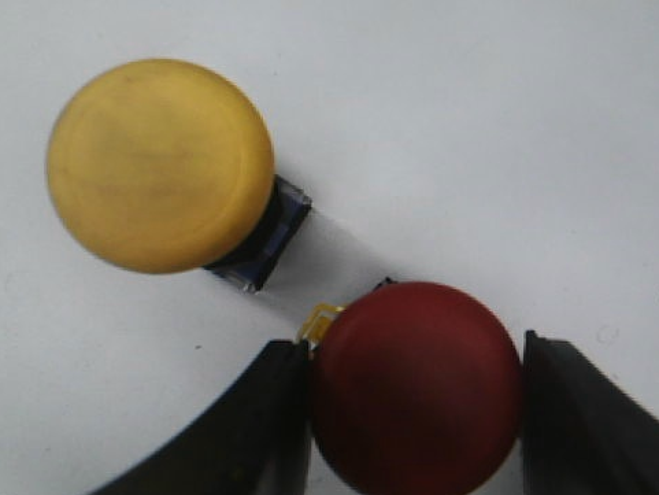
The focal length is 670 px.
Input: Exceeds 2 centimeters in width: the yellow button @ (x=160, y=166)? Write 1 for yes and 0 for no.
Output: 1
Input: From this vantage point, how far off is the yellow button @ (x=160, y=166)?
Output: Estimated at 11.6 centimeters.
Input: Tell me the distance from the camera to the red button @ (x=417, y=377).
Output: Close to 11.4 centimeters.
